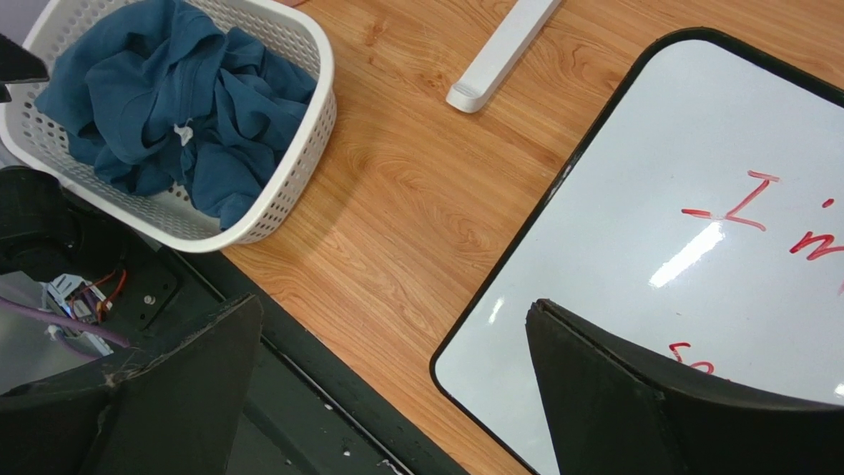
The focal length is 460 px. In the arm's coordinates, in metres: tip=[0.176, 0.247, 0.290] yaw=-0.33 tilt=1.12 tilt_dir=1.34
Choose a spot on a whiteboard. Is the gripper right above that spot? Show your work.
Whiteboard: pixel (666, 245)
Going straight down, the gripper lands at: (458, 340)
Gap right in the image ≈ 0.126 m
Gap up in the image ≈ 0.045 m
Image right, in the arm's axes = (cos(yaw), sin(yaw)) = (cos(-0.33), sin(-0.33)) = (0.946, -0.324)
Image up, in the arm's axes = (-sin(yaw), cos(yaw)) = (0.324, 0.946)
Move = gap right · image right + gap up · image up = 0.126 · (0.946, -0.324) + 0.045 · (0.324, 0.946) = (0.134, 0.002) m
Goal = tip + move = (0.176, 0.247) + (0.134, 0.002) = (0.310, 0.249) m
Length of the move = √(0.134² + 0.002²) = 0.134 m
Lined up (within 0.02 m)? 0.134 ≥ 0.02, so no
